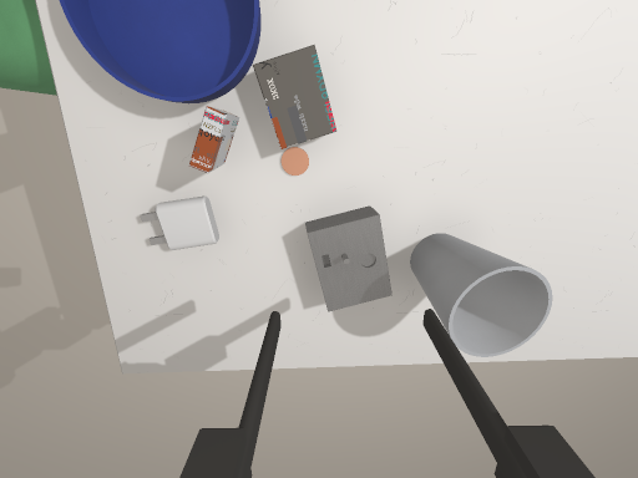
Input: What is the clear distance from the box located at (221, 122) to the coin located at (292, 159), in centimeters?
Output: 4.2
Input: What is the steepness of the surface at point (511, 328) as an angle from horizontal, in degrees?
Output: 83
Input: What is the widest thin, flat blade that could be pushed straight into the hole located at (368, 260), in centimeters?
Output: 1.4
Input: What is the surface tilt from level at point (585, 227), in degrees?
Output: 0
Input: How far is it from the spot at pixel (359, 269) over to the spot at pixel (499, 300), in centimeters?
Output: 12.5
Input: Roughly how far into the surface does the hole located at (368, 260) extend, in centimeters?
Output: 0.3
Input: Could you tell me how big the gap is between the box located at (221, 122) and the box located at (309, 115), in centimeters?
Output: 2.4
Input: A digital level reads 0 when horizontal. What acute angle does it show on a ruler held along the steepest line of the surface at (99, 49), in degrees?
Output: 88
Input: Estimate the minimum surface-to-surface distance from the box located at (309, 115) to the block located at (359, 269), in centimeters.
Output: 7.1
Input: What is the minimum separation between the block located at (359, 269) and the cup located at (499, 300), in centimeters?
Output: 2.8
